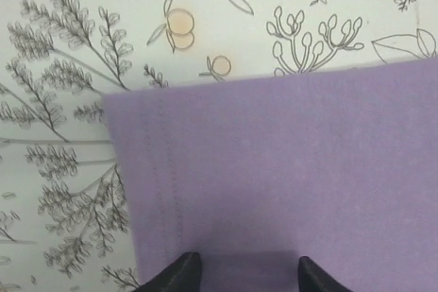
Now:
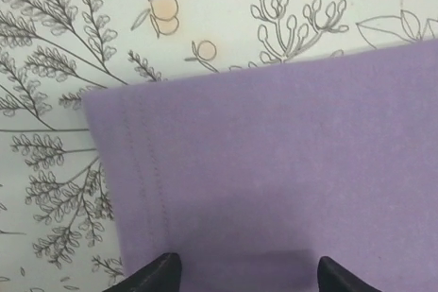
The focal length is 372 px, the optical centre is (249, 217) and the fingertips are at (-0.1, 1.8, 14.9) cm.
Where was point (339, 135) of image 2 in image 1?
[357, 147]
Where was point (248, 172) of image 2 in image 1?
[264, 180]
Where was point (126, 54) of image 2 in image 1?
[142, 68]
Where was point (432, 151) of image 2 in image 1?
out of view
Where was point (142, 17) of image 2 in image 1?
[158, 32]
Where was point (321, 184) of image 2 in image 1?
[337, 195]
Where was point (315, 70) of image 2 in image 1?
[337, 81]
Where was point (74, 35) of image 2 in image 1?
[90, 48]
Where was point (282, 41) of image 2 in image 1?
[297, 57]
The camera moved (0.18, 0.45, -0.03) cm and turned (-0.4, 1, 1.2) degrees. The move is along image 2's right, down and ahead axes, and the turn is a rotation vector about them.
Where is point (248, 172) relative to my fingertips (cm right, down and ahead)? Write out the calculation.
In image 1: (264, 180)
Lens distortion: small
Corrected for the turn = (264, 180) rotated by (0.4, -1, -1.2) degrees = (257, 177)
Disparity in x = 257 − 248 = 9 px, too small to triangulate
Depth by eye ≈ 14.7 cm
Right of the camera = (x − centre x) × depth / focal length = (248 − 249) × 14.7 / 372 = 0.0 cm
Down from the camera = (y − centre y) × depth / focal length = (172 − 217) × 14.7 / 372 = -1.8 cm
From the fingertips = (right, down, depth) − fingertips = (0.0, -1.8, 14.7) − (-0.1, 1.8, 14.9) = (0.1, -3.6, -0.2) cm
Is that point where the fingertips would close? no
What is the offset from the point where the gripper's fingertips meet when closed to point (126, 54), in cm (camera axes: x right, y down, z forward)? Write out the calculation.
In image 1: (142, 68)
Lens distortion: small
Corrected for the turn = (142, 68) rotated by (0.4, -1, -1.2) degrees = (131, 67)
Disparity in y = 67 − 54 = 13 px
Pixels from centre = 67 − 217 = -150 px
Depth = (focal length × move down − pixels from centre × move ahead) / disparity = (372 × 0.45 − (-150) × (-0.03)) / 13 = (167.4 − 4.5) / 13 = 162.9 / 13 = 12.5 cm
Right of the camera = (x − centre x) × depth / focal length = (126 − 249) × 12.5 / 372 = -4.1 cm
Down from the camera = (y − centre y) × depth / focal length = (54 − 217) × 12.5 / 372 = -5.5 cm
From the fingertips = (right, down, depth) − fingertips = (-4.1, -5.5, 12.5) − (-0.1, 1.8, 14.9) = (-4.0, -7.3, -2.4) cm
Is that point where the fingertips would close? no
